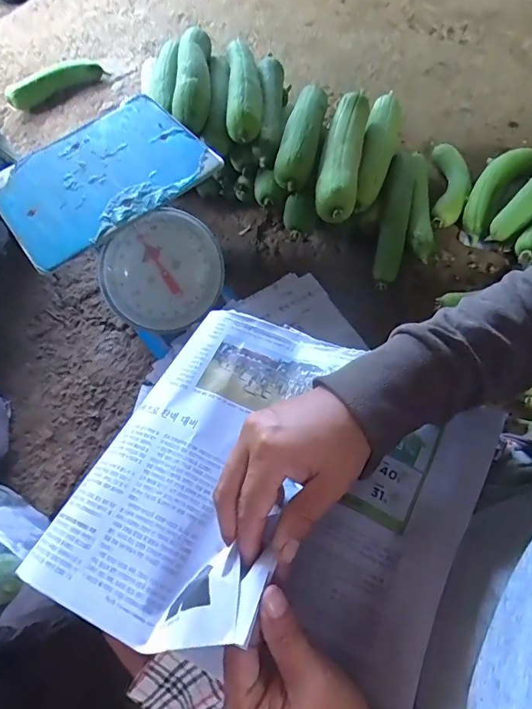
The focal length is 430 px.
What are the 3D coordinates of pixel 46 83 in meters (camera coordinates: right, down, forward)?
(-0.605, -0.746, 1.198)

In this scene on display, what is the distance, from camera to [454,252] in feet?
2.750

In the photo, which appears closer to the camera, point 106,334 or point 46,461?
point 46,461

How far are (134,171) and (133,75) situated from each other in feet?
2.658

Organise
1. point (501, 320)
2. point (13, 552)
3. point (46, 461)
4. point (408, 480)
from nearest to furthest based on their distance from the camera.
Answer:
point (501, 320)
point (408, 480)
point (13, 552)
point (46, 461)

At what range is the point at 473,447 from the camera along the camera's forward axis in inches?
14.64

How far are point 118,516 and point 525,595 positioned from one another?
273 millimetres

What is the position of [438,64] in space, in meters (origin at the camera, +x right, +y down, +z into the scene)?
(0.442, -0.741, 1.109)

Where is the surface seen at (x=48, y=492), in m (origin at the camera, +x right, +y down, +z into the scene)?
(-0.363, 0.230, 0.727)

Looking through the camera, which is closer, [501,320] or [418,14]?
[501,320]

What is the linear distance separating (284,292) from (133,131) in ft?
1.224

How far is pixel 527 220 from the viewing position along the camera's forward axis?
0.738 meters

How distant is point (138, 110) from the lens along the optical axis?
70.2cm

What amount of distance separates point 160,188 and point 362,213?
0.413 meters

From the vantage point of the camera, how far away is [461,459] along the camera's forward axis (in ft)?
1.204

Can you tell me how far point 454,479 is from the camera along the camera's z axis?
35.3cm

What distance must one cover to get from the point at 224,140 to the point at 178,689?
82.4cm

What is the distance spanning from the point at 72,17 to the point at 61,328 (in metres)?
1.224

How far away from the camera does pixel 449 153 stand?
0.905 metres

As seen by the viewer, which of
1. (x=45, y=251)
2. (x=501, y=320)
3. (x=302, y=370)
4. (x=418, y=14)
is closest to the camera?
(x=501, y=320)

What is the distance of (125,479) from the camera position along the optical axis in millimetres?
352

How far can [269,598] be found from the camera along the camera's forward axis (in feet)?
0.818

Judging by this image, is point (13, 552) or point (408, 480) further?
point (13, 552)
